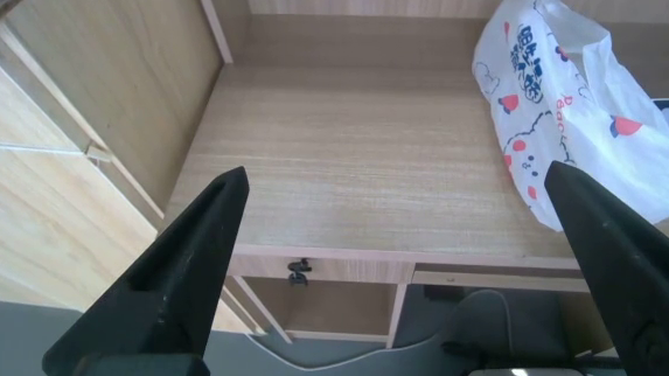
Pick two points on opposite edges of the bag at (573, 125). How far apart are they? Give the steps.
True span ≈ 17.5 cm
Edge pixels: (511, 175), (633, 78)
Span in pixels = √((633 − 511)² + (175 − 78)²) = 156 px
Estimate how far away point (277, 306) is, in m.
0.765
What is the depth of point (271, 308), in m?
0.721
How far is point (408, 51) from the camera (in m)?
0.574
